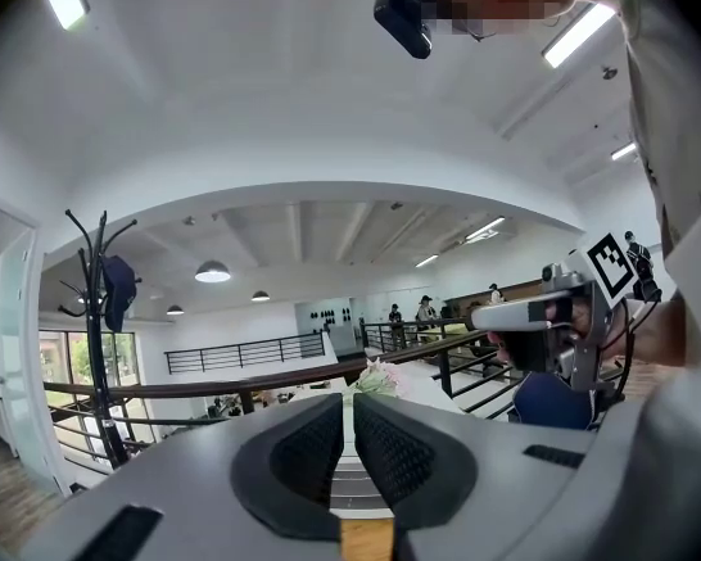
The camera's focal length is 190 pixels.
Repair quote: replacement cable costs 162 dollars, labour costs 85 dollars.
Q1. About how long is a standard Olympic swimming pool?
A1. 50 metres

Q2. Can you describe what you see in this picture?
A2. A black-fingered gripper is in front of pale pink flowers in a bright white upper-floor space with dark railings, a black coat stand with a dark cap on it, and a few people in the background.

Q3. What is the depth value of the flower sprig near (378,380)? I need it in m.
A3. 0.42

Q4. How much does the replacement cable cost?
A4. The replacement cable costs 162 dollars.

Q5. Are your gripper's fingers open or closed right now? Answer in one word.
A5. Open

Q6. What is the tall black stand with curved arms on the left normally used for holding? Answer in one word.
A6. Coats

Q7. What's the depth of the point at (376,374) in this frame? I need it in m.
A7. 0.44

